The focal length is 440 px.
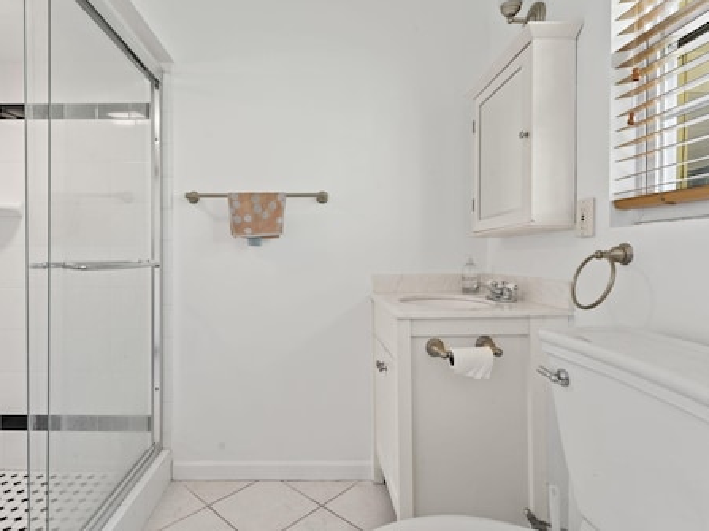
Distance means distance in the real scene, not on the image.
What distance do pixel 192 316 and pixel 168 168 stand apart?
0.68 m

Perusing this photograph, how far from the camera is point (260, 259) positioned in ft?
6.40

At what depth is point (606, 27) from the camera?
49.1 inches

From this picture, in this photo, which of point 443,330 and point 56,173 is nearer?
point 56,173

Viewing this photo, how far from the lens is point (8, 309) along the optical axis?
1.87 meters

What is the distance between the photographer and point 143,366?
174 centimetres

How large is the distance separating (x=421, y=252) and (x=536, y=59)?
902mm

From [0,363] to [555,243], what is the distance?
7.80ft

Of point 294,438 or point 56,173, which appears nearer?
point 56,173

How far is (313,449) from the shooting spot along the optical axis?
198 centimetres

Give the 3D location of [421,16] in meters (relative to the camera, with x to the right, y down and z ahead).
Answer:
(0.29, -1.13, 2.00)

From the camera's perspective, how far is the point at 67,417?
117 centimetres

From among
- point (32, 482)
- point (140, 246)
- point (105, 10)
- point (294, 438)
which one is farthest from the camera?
point (294, 438)

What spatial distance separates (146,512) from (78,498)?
0.46m

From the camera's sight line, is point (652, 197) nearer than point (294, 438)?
Yes

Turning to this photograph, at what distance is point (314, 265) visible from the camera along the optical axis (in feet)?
6.48

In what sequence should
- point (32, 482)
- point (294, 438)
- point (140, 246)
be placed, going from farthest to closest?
point (294, 438) → point (140, 246) → point (32, 482)

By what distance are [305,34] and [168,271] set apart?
1.24m

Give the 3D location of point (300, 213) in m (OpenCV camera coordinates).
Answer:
(-0.25, -0.24, 1.96)

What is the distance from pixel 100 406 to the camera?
53.8 inches

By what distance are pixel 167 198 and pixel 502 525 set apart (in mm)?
1711

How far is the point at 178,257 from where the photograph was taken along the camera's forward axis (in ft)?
6.28

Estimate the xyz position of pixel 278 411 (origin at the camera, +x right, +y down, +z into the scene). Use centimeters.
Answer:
(-36, 66, 197)
